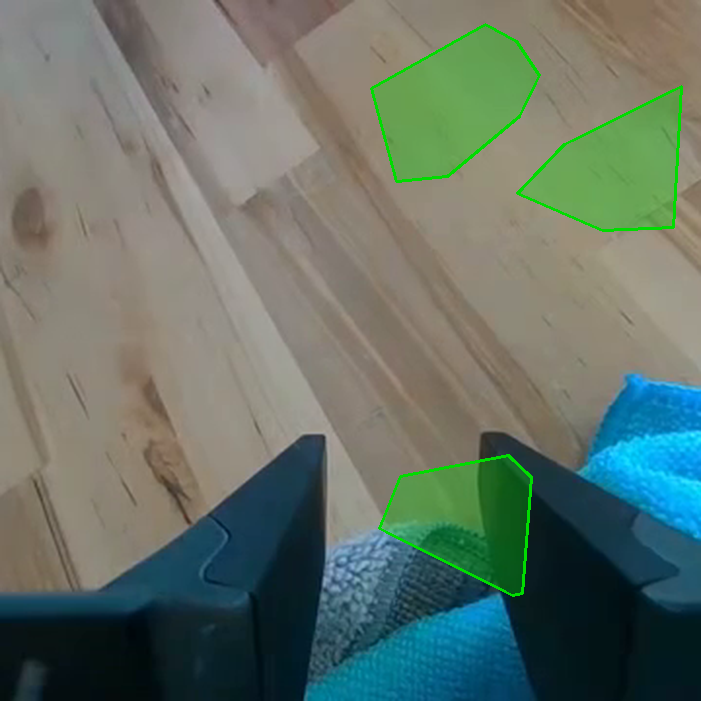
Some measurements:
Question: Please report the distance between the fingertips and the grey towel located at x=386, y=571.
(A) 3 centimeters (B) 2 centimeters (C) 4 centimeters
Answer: C

